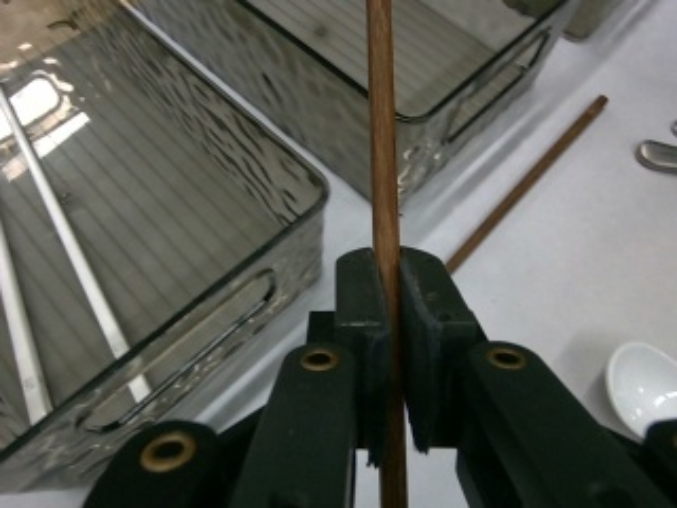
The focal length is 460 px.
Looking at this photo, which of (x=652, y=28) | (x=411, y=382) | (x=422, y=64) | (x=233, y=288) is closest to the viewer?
(x=411, y=382)

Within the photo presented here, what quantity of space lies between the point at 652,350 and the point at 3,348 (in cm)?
30.4

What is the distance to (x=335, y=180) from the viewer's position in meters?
0.263

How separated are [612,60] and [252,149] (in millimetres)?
265

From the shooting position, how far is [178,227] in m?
0.246

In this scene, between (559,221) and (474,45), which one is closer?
(559,221)

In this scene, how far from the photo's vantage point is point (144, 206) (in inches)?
9.87

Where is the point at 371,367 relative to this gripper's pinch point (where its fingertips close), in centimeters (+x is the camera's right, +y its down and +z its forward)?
(-0.6, 1.1, -3.6)

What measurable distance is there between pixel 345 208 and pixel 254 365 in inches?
3.81

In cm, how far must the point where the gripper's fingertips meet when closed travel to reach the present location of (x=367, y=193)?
14.4

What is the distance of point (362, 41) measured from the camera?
30.8cm

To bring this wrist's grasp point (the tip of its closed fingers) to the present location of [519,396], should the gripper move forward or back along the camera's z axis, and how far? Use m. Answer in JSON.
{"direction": "back", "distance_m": 0.052}

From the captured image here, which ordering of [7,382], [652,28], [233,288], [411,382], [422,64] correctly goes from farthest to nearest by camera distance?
[652,28] > [422,64] > [7,382] > [233,288] > [411,382]

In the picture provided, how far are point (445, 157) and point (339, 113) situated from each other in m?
0.071

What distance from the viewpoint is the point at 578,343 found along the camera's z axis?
0.744 ft

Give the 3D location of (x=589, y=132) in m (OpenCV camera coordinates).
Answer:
(0.157, -0.076, 0.284)

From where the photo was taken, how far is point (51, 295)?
228 mm

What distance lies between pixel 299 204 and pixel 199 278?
0.069 meters

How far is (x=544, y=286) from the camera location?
0.785 feet

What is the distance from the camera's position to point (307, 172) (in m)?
0.176

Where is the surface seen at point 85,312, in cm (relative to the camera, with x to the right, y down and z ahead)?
(-12.3, 2.8, 22.5)

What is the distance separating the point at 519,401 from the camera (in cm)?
6.1

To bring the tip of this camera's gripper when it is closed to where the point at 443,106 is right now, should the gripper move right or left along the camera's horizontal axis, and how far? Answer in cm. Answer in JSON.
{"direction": "right", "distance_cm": 3.2}

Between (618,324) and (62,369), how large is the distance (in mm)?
272

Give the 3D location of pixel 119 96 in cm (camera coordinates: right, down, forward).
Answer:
(-13.4, -9.7, 28.2)

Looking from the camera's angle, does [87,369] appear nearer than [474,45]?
Yes

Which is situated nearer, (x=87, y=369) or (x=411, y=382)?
(x=411, y=382)
